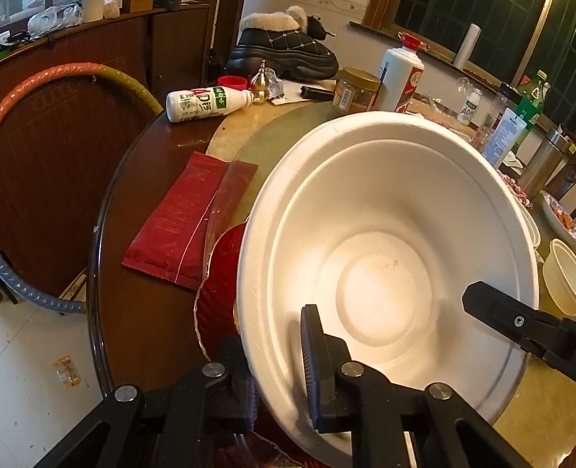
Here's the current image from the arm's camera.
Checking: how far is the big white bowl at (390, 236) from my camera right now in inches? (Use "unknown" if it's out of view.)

Approximately 6.0 inches

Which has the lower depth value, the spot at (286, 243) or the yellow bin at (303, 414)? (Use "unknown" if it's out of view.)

unknown

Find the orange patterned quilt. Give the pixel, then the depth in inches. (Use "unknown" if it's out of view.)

unknown

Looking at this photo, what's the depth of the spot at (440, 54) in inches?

Approximately 50.0 inches

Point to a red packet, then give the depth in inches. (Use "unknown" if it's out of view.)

(183, 222), 10.6 inches

